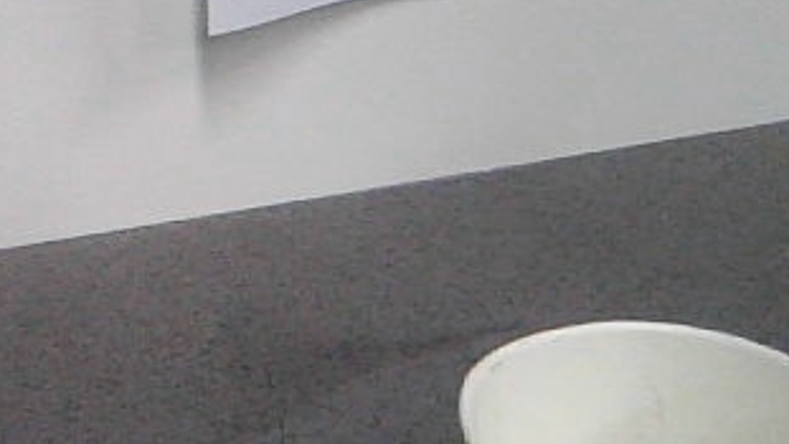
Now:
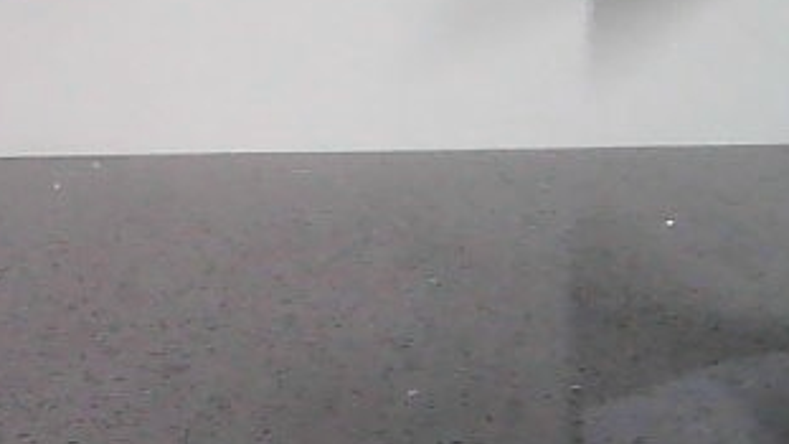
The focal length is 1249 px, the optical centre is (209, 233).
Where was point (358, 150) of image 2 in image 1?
[5, 250]
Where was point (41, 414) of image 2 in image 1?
out of view
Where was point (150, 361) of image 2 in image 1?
out of view
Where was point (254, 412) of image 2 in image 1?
out of view
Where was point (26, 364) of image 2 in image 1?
out of view
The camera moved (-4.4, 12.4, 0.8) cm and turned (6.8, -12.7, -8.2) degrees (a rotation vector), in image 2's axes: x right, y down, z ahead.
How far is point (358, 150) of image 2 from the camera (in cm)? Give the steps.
Match in image 1: (5, 250)
Lens distortion: small
Without the rotation = (5, 250) rotated by (-6.8, 12.7, 8.2) degrees = (272, 389)
Parallax in y = 389 − 150 = 239 px
Pixels from centre = 389 − 233 = 156 px
Depth = (focal length × move down − pixels from centre × move ahead) / parallax = (1249 × 12.4 − 156 × 0.8) / 239 = (15487.6 − 124.8) / 239 = 15362.8 / 239 = 64.3 cm
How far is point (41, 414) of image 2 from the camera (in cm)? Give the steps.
Match in image 1: out of view, so can't triangulate
Depth by eye ≈ 37.1 cm
